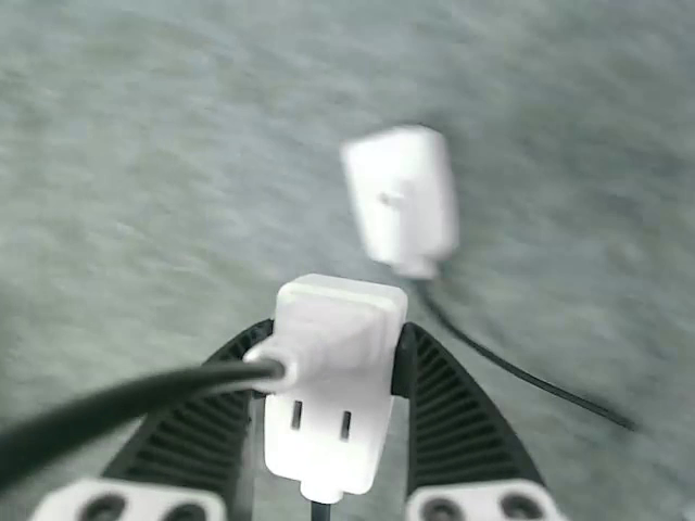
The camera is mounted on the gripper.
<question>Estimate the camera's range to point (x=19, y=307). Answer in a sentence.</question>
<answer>Point (x=19, y=307) sits 217 millimetres from the camera.</answer>
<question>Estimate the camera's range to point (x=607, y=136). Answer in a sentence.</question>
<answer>Point (x=607, y=136) sits 204 millimetres from the camera.</answer>
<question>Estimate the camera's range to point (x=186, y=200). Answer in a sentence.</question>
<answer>Point (x=186, y=200) sits 210 millimetres from the camera.</answer>
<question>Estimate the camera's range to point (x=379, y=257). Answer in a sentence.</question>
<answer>Point (x=379, y=257) sits 205 millimetres from the camera.</answer>
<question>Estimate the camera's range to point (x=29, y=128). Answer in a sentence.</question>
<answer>Point (x=29, y=128) sits 207 millimetres from the camera.</answer>
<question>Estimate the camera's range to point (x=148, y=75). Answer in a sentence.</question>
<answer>Point (x=148, y=75) sits 203 millimetres from the camera.</answer>
